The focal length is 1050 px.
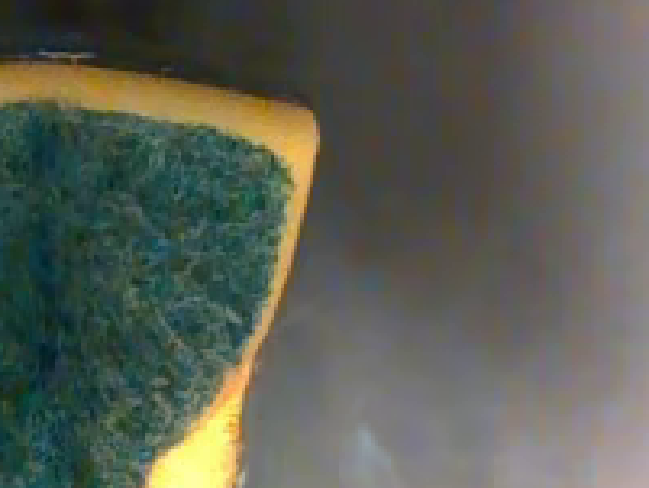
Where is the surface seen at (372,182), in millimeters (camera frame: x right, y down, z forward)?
(5, -8, 132)

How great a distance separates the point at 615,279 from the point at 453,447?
2.9 cm

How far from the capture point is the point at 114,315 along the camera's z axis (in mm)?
94

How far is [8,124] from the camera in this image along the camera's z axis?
90 millimetres

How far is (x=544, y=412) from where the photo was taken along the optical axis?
0.14 metres

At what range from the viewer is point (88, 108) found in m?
0.09

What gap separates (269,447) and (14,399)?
0.156 feet

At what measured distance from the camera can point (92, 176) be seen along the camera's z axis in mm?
91

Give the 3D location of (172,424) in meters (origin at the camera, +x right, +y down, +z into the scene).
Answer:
(-0.014, 0.017, 0.097)

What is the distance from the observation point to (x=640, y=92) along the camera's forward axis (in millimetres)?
140

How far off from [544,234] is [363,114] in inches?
1.09

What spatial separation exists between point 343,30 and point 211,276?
45 millimetres

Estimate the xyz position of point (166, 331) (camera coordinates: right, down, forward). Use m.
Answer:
(-0.015, 0.008, 0.096)

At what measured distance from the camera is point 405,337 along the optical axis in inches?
5.38

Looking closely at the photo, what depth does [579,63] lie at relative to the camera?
0.449 ft

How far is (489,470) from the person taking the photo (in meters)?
0.14

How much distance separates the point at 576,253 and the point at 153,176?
0.218 ft

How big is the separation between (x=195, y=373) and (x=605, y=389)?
0.221ft
